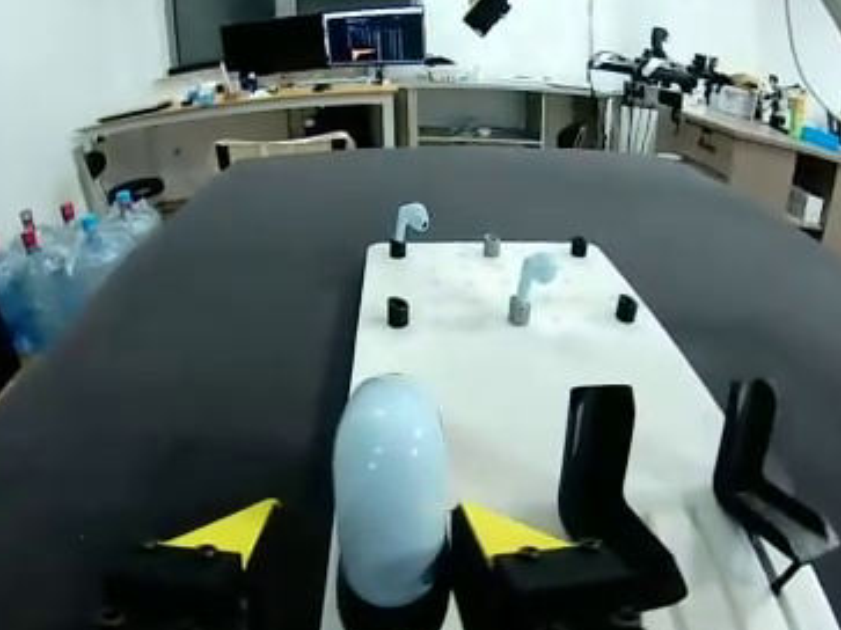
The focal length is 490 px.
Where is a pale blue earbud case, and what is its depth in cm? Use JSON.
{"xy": [390, 464], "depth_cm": 9.1}
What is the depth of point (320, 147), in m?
1.396
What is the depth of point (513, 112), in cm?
251.7
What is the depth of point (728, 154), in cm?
135.3
